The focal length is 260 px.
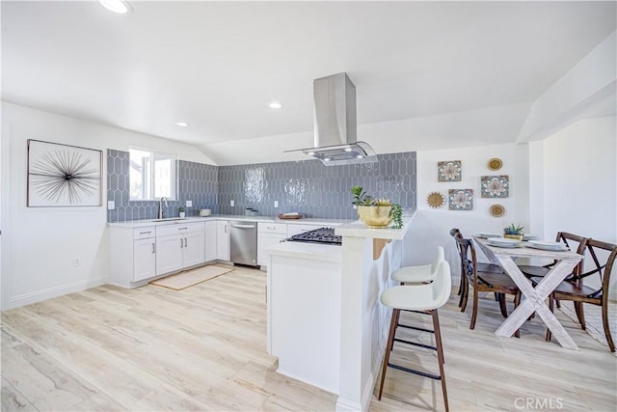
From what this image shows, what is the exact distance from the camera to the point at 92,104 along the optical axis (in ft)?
9.36

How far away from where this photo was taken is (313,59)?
1.94 m

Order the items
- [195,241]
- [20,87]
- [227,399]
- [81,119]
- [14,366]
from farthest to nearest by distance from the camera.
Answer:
[195,241] > [81,119] > [20,87] > [14,366] > [227,399]

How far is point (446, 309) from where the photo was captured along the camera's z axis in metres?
2.91

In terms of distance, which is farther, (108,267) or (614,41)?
(108,267)

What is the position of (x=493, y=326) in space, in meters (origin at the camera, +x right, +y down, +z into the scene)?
(1.79, 1.17, 2.51)

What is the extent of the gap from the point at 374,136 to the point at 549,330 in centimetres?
285

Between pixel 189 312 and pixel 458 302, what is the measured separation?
10.2ft

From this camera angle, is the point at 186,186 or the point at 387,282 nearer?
the point at 387,282

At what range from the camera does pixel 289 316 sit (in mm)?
1739

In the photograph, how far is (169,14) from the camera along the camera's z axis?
4.84 ft

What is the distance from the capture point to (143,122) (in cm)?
350

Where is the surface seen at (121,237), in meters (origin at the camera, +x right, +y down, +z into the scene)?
(-2.60, 0.44, 3.59)

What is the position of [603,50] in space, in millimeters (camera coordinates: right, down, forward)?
(1955, -1031, 1714)

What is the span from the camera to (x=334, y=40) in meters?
1.70

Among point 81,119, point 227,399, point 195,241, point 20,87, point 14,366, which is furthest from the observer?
point 195,241

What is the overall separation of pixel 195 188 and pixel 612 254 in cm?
561

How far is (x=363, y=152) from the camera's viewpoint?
248cm

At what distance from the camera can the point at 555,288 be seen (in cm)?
230

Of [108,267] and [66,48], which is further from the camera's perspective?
[108,267]

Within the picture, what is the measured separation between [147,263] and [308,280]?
3007mm

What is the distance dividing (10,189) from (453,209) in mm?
5451

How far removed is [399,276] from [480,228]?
2252 mm
